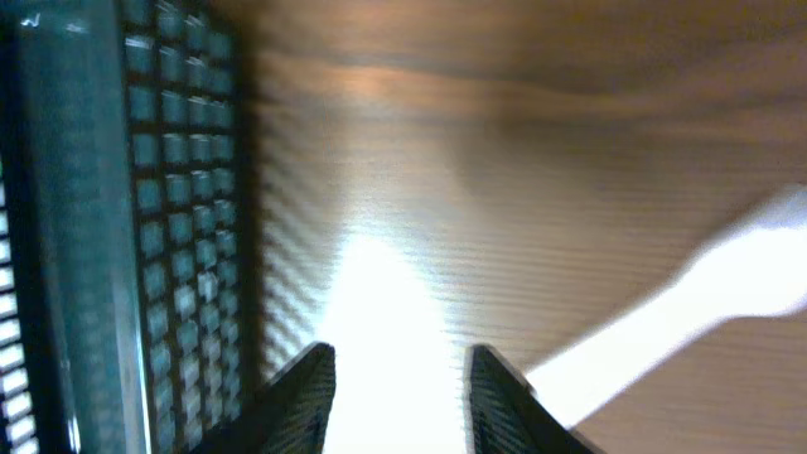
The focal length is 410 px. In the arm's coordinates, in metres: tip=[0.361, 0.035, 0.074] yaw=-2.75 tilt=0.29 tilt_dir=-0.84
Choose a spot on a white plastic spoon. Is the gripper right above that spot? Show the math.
White plastic spoon: at (740, 279)
Where the gripper would land: (420, 275)
Offset right in the image ≈ 0.129 m
Offset up in the image ≈ 0.003 m
Image right, in the arm's axes = (cos(yaw), sin(yaw)) = (cos(-2.75), sin(-2.75)) = (-0.924, -0.382)
Image up, in the arm's axes = (-sin(yaw), cos(yaw)) = (0.382, -0.924)
Move = offset right × image right + offset up × image up = 0.129 × (-0.924, -0.382) + 0.003 × (0.382, -0.924) = (-0.118, -0.052) m
New position = tip + move = (0.361, 0.035) + (-0.118, -0.052) = (0.243, -0.017) m
Length of the move = √((-0.118)² + (-0.052)²) = 0.129 m
Lined up (within 0.02 m)? 0.129 ≥ 0.02, so no
